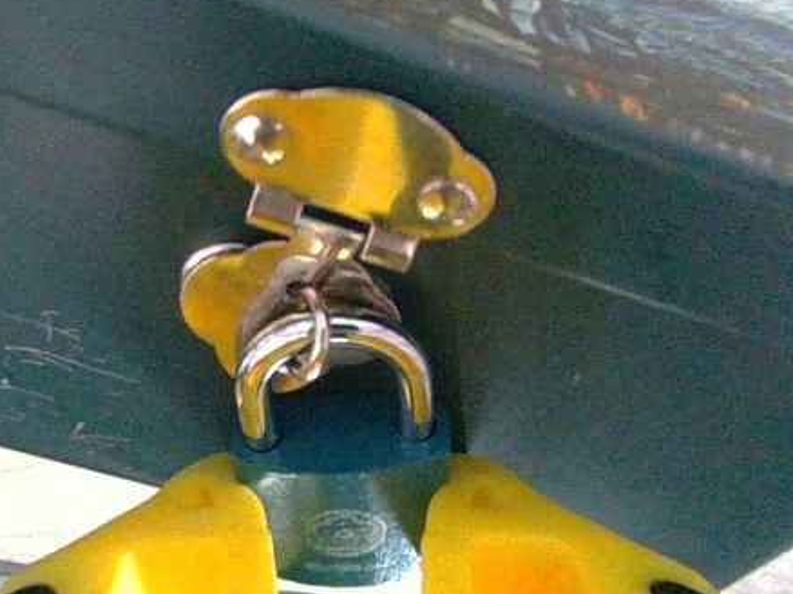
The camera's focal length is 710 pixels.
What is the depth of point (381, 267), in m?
0.074
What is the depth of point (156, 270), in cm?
7.9
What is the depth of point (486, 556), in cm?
6.9
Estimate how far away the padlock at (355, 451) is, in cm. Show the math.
Physical size ≈ 2.5 cm
Opposite edges: (234, 446), (450, 455)
Apparent size = sqrt((450 - 234)^2 + (455 - 446)^2) = 216 px
Depth = focal length * physical size / apparent size = 710 * 2.5 / 216 = 8.2 cm
